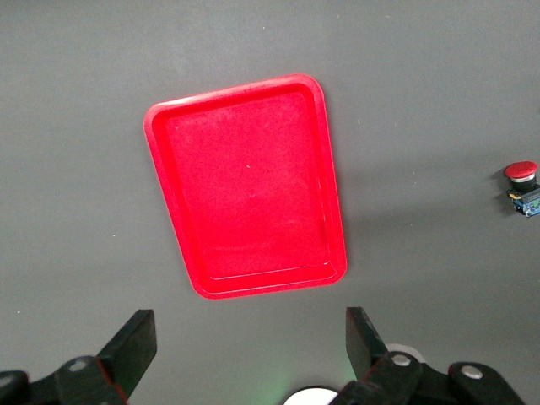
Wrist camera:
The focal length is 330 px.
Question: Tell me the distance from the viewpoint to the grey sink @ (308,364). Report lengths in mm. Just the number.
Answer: not in this picture

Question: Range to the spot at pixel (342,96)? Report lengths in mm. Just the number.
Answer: 471

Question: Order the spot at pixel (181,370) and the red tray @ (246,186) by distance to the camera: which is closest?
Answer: red tray @ (246,186)

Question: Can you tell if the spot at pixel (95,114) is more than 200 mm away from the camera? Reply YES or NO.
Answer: YES

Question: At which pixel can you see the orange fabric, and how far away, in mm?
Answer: not in frame

